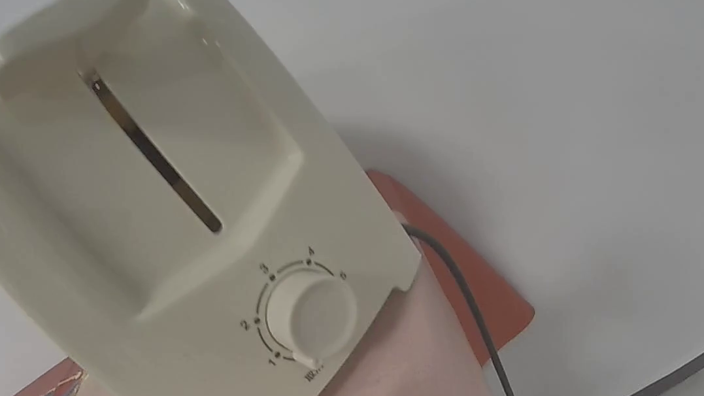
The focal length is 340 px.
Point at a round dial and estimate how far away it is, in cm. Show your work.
Position in the image: (313, 312)
Edges: (279, 279), (345, 346)
Apparent span = sqrt((345 - 279)**2 + (346 - 279)**2) = 94 px
True span ~ 3.3 cm
Distance from the camera = focal length * true span / apparent span = 340 * 3.3 / 94 = 11.9 cm
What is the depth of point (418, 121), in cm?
28.1
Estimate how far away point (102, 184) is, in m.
0.084
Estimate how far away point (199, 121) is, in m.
0.101
